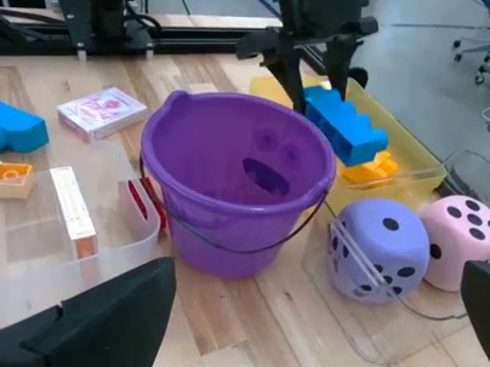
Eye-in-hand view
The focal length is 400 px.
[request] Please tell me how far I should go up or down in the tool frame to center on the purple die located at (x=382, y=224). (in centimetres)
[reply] Down: 9.4 centimetres.
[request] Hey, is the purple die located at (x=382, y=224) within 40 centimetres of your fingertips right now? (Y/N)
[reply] Y.
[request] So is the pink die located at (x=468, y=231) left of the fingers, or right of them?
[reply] Right.
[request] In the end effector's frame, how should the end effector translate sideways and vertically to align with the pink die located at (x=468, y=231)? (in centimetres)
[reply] Right: 17.9 centimetres, down: 11.0 centimetres.
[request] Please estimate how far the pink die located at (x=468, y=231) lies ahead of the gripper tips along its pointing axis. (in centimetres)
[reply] Approx. 27.6 centimetres.
